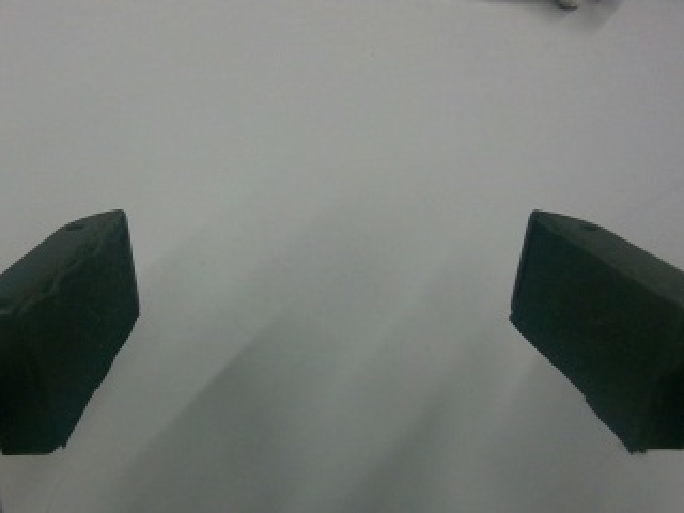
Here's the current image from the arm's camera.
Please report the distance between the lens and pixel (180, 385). 11.6 cm
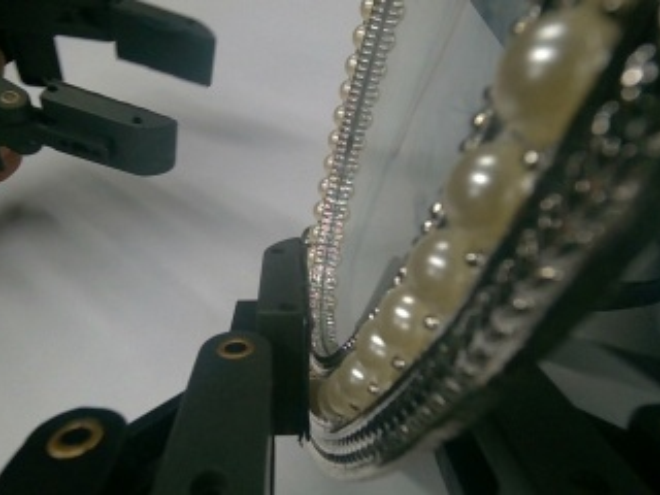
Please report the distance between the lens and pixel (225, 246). 18.7 cm
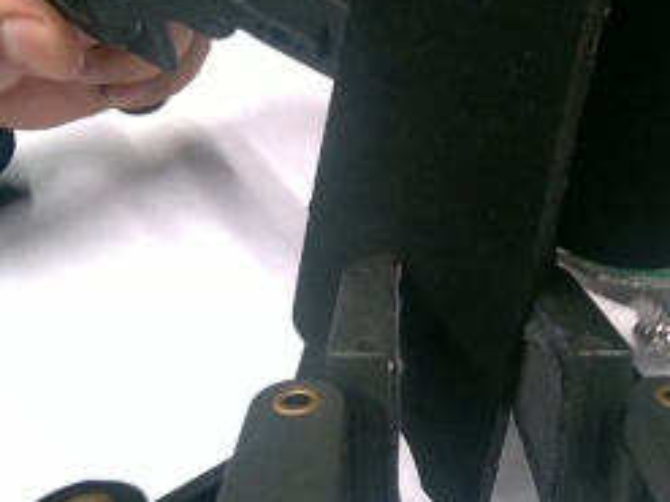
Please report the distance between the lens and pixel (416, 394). 9.8 cm
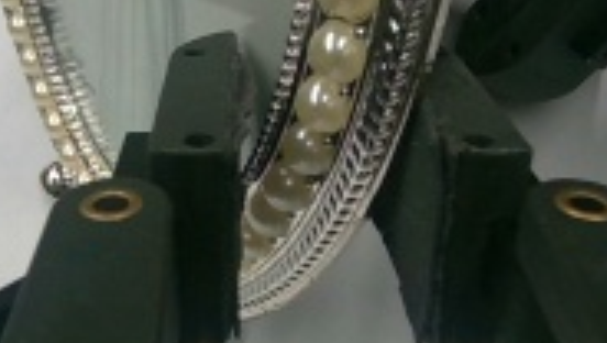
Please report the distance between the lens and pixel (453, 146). 8.0 cm
